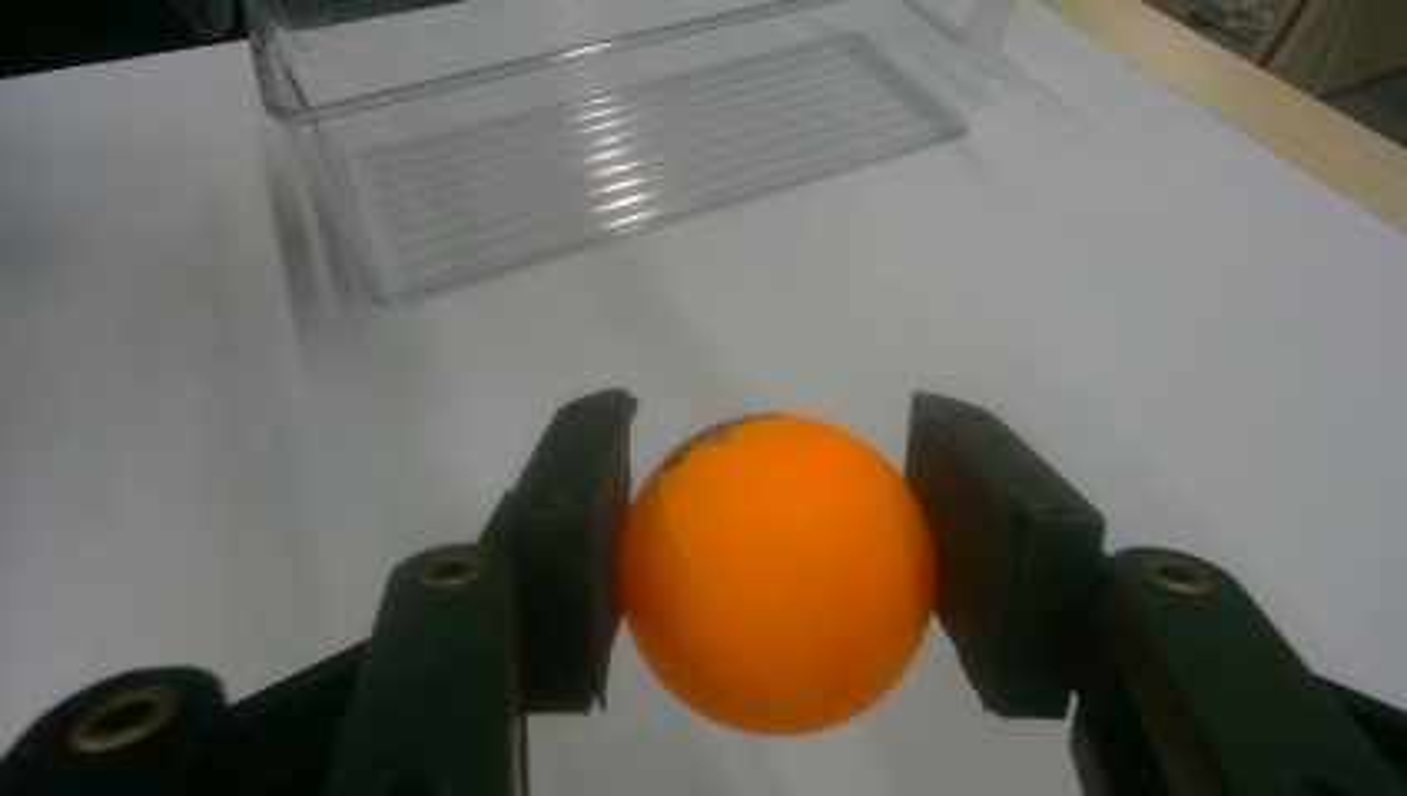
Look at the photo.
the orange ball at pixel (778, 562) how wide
3.1 centimetres

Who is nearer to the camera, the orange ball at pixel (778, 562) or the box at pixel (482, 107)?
the orange ball

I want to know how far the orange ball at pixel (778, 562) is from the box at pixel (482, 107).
18.6 centimetres

